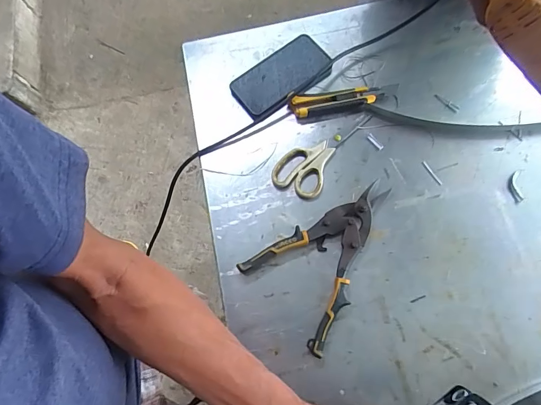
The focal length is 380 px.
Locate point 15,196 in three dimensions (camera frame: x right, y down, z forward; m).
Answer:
(-0.155, -0.004, 0.230)

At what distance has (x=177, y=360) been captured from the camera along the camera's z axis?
345mm

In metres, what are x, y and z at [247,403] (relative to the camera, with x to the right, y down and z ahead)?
(-0.021, 0.180, 0.336)

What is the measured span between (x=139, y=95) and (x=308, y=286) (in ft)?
4.321

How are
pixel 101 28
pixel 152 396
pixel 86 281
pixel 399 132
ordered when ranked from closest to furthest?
pixel 86 281
pixel 152 396
pixel 399 132
pixel 101 28

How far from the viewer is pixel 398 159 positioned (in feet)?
1.881

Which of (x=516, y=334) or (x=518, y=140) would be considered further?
(x=518, y=140)

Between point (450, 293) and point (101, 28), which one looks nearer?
point (450, 293)

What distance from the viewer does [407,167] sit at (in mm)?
570

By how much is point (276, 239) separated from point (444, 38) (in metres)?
0.453

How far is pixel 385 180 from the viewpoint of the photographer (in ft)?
1.839

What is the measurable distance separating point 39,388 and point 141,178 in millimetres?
1230

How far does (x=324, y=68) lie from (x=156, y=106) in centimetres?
107.9

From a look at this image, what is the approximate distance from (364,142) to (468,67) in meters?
0.227

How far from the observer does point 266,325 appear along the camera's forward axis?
1.682ft

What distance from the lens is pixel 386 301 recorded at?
1.690ft

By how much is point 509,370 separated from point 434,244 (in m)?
0.178

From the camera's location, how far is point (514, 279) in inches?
20.25

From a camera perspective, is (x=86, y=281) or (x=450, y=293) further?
(x=450, y=293)

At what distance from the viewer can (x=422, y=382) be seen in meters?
0.482

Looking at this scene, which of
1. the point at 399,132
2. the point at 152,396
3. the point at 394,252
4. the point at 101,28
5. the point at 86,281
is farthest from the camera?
the point at 101,28

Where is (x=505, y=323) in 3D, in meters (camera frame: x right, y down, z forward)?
(0.310, 0.160, 0.497)

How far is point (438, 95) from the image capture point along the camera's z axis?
0.623m
